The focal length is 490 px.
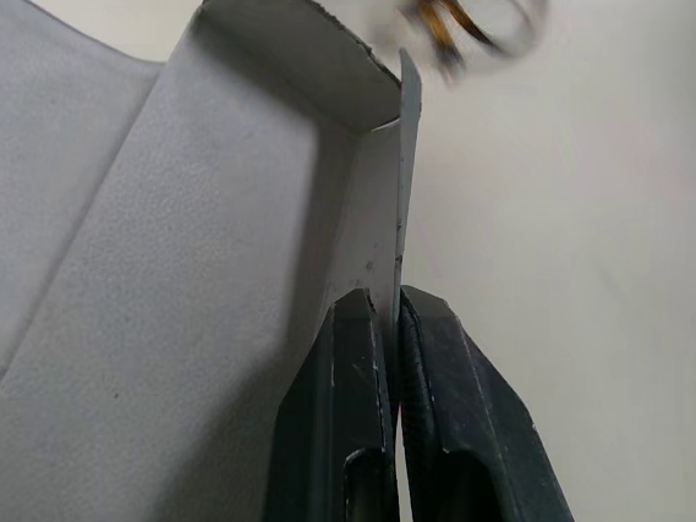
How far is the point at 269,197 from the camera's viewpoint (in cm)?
11.9

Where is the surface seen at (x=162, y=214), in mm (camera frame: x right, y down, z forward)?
(-41, -10, 107)

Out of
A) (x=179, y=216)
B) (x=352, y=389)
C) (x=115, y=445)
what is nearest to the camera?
(x=352, y=389)

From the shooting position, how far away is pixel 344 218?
12.3cm

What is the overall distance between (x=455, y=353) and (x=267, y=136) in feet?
0.267

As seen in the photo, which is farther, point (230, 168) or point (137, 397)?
point (230, 168)

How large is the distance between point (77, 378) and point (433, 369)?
0.214ft

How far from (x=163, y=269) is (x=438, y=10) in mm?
135

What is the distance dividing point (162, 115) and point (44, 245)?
4.2cm

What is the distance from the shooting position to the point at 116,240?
0.332 feet

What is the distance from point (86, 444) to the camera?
0.084 m

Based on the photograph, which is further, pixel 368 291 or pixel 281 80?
pixel 281 80

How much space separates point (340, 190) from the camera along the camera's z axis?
5.04 inches

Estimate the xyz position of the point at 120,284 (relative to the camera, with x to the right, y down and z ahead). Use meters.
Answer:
(-0.046, 0.005, 0.097)

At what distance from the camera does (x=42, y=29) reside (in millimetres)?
124

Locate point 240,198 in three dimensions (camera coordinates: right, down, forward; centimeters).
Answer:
(-2.6, -1.5, 11.6)

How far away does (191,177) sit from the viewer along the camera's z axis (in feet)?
0.374

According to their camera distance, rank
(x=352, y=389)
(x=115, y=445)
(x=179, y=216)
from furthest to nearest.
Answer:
1. (x=179, y=216)
2. (x=115, y=445)
3. (x=352, y=389)

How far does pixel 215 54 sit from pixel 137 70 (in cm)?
2.1

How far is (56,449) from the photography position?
0.270 ft

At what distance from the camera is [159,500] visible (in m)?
0.084
